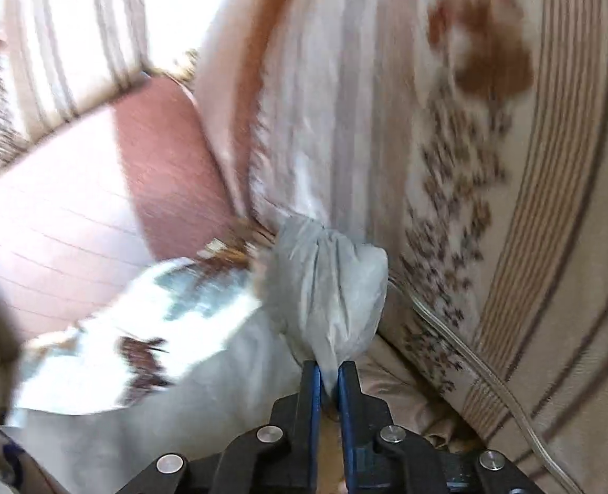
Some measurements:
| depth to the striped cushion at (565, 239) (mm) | 83 |
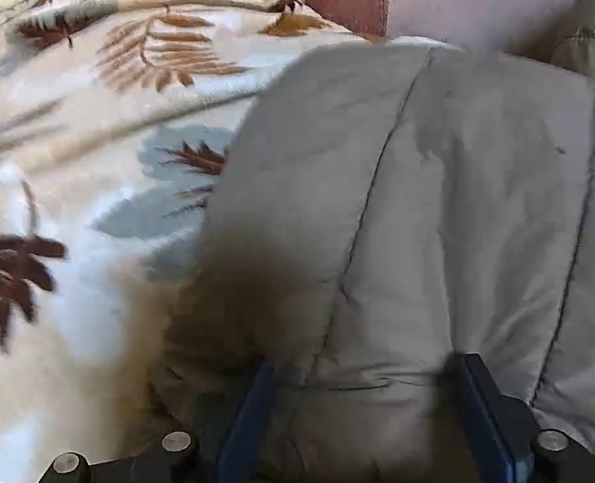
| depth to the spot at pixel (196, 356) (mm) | 117 |
